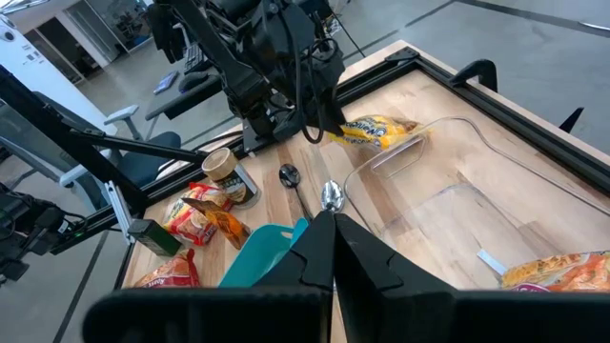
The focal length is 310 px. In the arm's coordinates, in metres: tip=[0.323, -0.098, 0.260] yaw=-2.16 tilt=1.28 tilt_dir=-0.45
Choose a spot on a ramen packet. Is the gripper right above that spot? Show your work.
Ramen packet: at (377, 130)
Going straight down, the gripper lands: below the image
Error right in the image ≈ 0.025 m
Error up in the image ≈ 0.337 m
Image right, in the arm's axes = (cos(yaw), sin(yaw)) = (cos(-2.16), sin(-2.16)) = (-0.556, -0.831)
Image up, in the arm's axes = (-sin(yaw), cos(yaw)) = (0.831, -0.556)
Move = error right × image right + error up × image up = 0.025 × (-0.556, -0.831) + 0.337 × (0.831, -0.556) = (0.266, -0.208) m
Goal = tip + move = (0.323, -0.098) + (0.266, -0.208) = (0.589, -0.306) m
Distance to move = √(0.266² + (-0.208)²) = 0.338 m
Lined up (within 0.02 m)? 0.338 ≥ 0.02, so no
